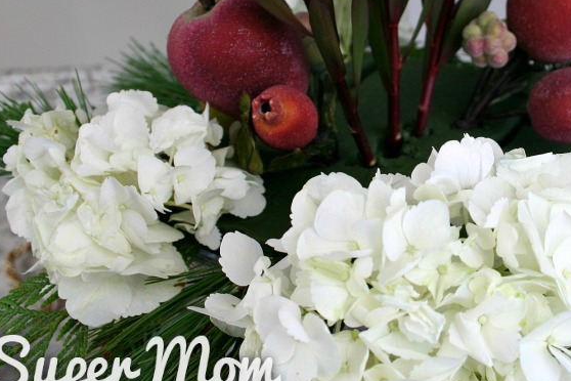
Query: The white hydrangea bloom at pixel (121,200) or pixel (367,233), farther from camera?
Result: the white hydrangea bloom at pixel (121,200)
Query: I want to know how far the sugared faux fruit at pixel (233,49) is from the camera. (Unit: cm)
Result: around 41.7 centimetres
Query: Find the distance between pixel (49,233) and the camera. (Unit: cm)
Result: around 39.5 centimetres
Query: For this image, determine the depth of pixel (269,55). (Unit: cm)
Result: around 42.7 centimetres
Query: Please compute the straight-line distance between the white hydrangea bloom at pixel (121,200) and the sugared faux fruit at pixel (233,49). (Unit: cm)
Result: around 9.2 centimetres
